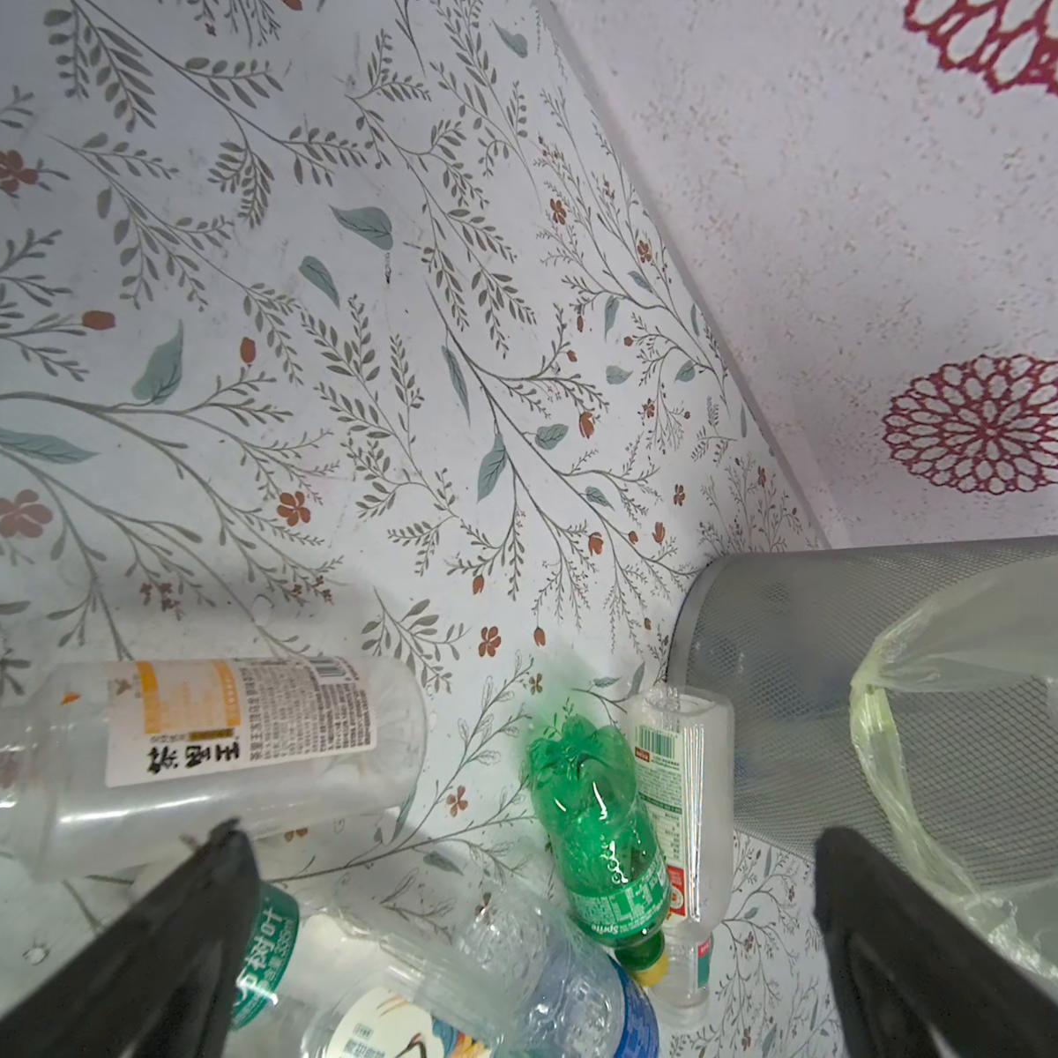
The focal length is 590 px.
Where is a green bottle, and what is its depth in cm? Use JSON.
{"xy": [584, 784], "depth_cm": 31.4}
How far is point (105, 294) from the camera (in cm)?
21.3
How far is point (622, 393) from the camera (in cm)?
42.2
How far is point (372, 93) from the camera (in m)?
0.29
